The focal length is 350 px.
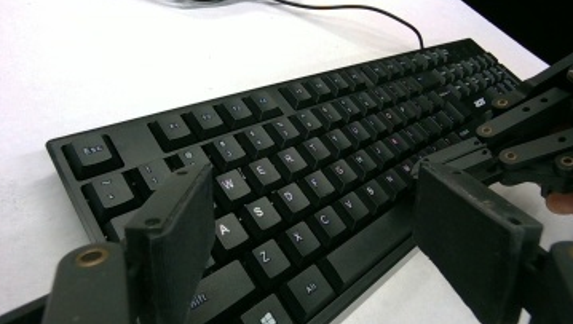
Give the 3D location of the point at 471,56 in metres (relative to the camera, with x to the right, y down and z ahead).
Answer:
(0.196, -0.112, 0.365)

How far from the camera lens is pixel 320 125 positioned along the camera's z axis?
0.683ft

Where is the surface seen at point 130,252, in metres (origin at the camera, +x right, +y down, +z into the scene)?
(-0.031, 0.018, 0.068)

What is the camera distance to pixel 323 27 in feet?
1.095

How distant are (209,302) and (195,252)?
0.054m

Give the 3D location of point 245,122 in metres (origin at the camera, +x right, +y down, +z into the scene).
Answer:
(-0.023, -0.022, 0.191)

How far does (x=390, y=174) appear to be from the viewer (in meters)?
0.207

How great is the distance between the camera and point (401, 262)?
0.642 feet

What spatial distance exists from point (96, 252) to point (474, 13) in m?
0.613

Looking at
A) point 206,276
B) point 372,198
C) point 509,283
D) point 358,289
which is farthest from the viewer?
point 372,198

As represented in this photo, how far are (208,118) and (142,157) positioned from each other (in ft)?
0.128

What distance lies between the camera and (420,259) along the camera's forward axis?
202mm

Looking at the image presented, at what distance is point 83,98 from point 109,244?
152 millimetres

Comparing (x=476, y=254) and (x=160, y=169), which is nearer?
(x=476, y=254)

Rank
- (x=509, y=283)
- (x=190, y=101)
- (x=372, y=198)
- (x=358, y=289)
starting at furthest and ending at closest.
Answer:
(x=190, y=101)
(x=372, y=198)
(x=358, y=289)
(x=509, y=283)

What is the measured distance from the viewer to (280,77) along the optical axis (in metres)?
0.262

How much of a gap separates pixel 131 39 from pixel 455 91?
0.861 ft

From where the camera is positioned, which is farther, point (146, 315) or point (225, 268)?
point (225, 268)

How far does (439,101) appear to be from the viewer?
10.96 inches

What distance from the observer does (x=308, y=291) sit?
0.481 ft

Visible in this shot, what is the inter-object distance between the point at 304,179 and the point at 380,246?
0.051m

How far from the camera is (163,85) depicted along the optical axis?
0.216 metres

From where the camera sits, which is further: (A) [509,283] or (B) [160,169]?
(B) [160,169]
